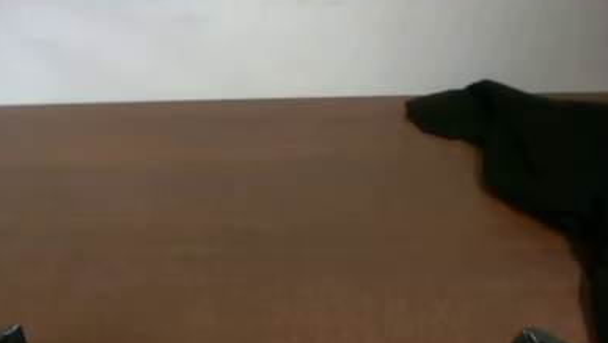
Operator: How far is the point at (x=442, y=47) away from the point at (x=260, y=81)? (Unit: meters)
Robot: 0.216 meters
Operator: I'd like the distance from the camera to the point at (x=442, y=47). (Unit: meters)
Robot: 0.603 meters
Operator: Give me the depth of the point at (x=533, y=291). (Unit: meters)
Robot: 0.347 meters
Operator: Please tell me the depth of the point at (x=260, y=81) as seen from the camera. (Unit: meters)
Robot: 0.610 meters
Operator: Measure how far the point at (x=538, y=241) and the point at (x=393, y=162) are from each other. (Unit: meters)
Robot: 0.147 meters
Operator: How far away from the viewer does the point at (x=393, y=162) sit? (Unit: meters)
Robot: 0.490 meters
